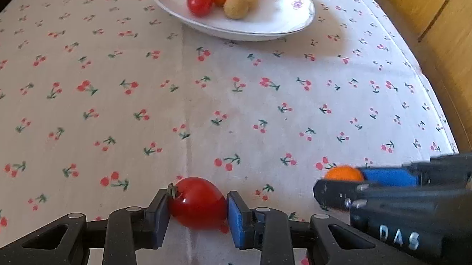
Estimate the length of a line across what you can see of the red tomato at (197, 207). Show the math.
Actual span ≈ 2.9 cm
Endpoints: (197, 229), (199, 177)
Apparent span = √((199 − 197)² + (229 − 177)²) = 52 px
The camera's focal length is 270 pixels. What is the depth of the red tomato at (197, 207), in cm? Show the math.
Depth = focal length × actual span / apparent span = 270 × 2.9 / 52 = 15.1 cm
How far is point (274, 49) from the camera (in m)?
0.262
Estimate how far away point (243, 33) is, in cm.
21.9
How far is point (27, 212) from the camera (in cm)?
15.6
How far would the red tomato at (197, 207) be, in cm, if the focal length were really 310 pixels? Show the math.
Depth = focal length × actual span / apparent span = 310 × 2.9 / 52 = 17.3 cm
